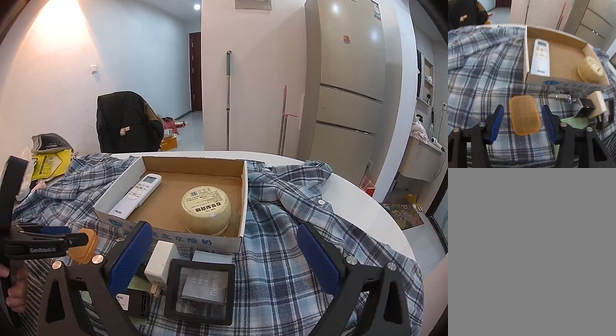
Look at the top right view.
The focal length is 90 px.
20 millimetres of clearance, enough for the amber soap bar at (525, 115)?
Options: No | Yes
No
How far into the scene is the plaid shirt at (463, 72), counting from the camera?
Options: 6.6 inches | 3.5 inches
6.6 inches
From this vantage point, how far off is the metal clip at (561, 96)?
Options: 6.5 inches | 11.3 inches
6.5 inches
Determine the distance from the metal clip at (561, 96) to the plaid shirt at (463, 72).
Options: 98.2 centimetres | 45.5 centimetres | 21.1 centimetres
21.1 centimetres
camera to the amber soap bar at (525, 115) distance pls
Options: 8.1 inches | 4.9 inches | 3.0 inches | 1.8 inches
4.9 inches
